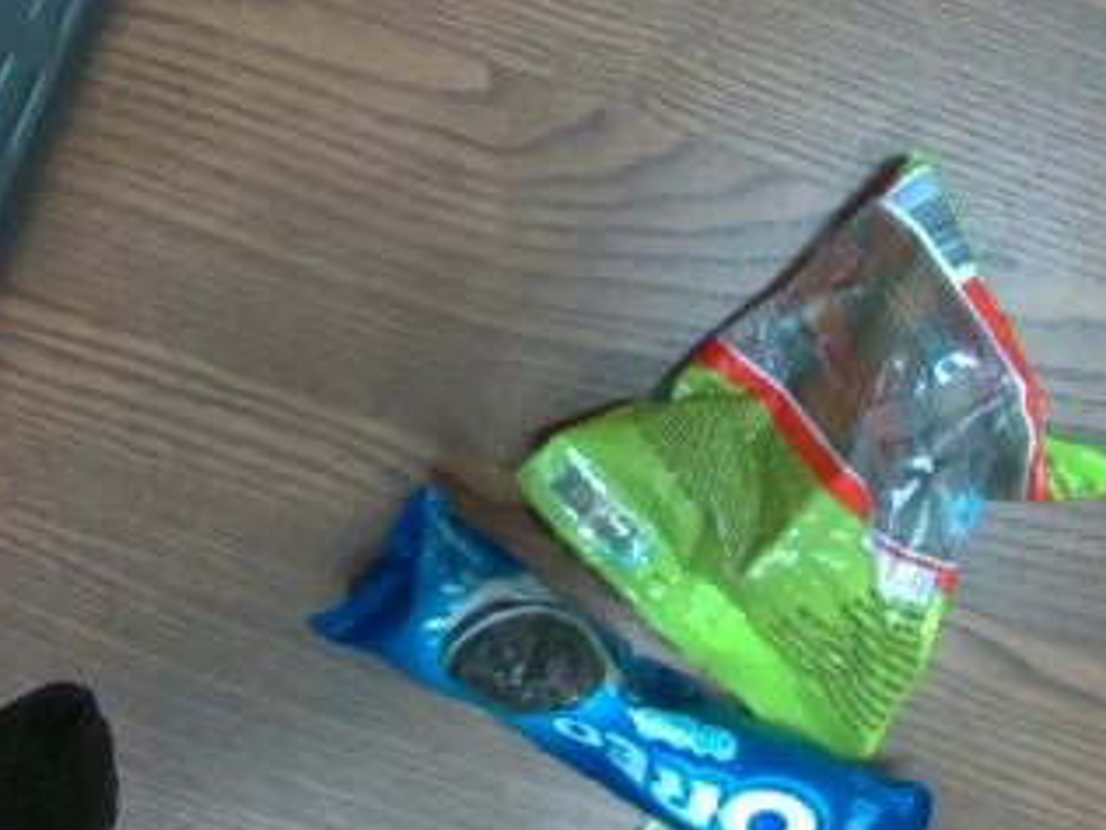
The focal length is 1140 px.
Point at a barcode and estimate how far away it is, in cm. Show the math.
Location: (918, 204)
Edges: (901, 179), (974, 260)
Size in pixels = √((974 − 901)² + (260 − 179)²) = 109 px
Real size ≈ 3.4 cm
Distance from the camera = focal length × real size / size in pixels = 1140 × 3.4 / 109 = 35.6 cm
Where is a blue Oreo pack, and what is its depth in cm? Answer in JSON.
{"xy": [803, 821], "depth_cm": 34.2}
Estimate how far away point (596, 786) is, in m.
0.38
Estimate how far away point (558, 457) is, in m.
0.35
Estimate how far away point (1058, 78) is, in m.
0.39
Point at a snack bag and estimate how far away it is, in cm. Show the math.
Location: (771, 492)
Edges: (665, 632), (1021, 354)
Size in pixels = √((1021 − 665)² + (632 − 354)²) = 452 px
Real size ≈ 14.0 cm
Distance from the camera = focal length × real size / size in pixels = 1140 × 14.0 / 452 = 35.3 cm
